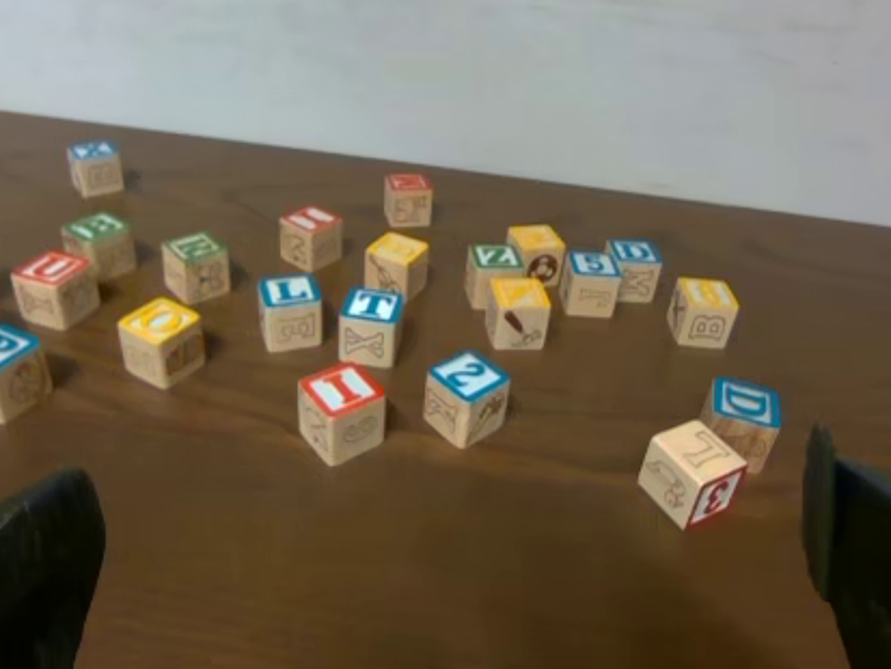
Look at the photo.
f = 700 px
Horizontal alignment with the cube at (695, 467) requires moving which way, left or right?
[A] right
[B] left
A
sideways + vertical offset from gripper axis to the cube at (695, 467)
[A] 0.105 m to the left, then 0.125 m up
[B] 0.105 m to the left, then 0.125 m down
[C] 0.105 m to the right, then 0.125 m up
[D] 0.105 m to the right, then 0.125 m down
D
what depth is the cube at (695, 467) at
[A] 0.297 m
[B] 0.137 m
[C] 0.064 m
A
